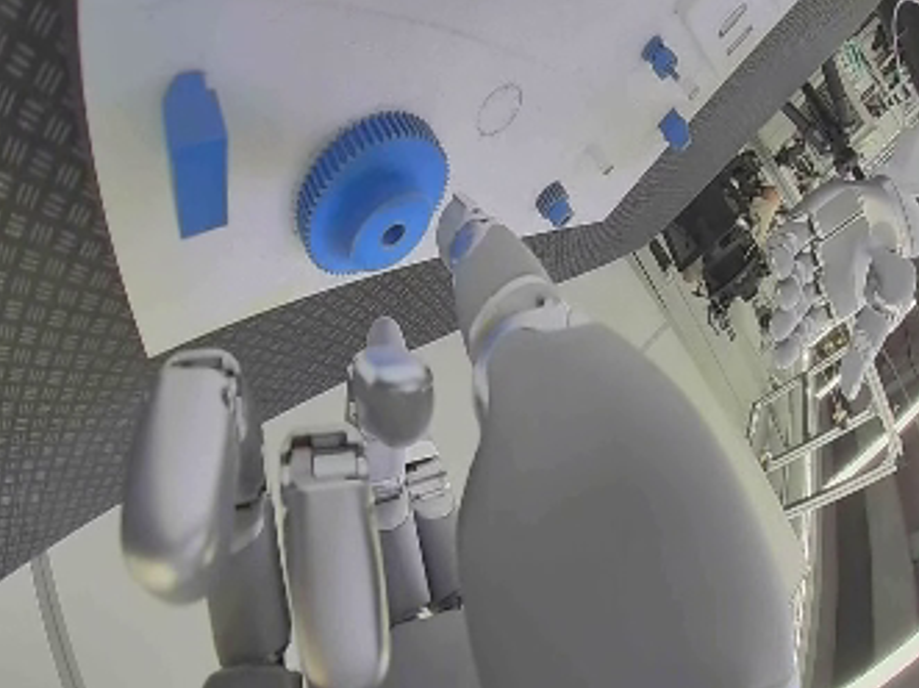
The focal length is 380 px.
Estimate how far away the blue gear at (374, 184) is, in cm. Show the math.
Actual span ≈ 5.7 cm
Edge pixels: (330, 274), (410, 115)
Span in the image = √((410 − 330)² + (274 − 115)²) = 178 px
Depth = focal length × actual span ÷ span in the image = 380 × 5.7 ÷ 178 = 12.2 cm
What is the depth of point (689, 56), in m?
0.20
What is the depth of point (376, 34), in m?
0.09
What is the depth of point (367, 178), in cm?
11.7
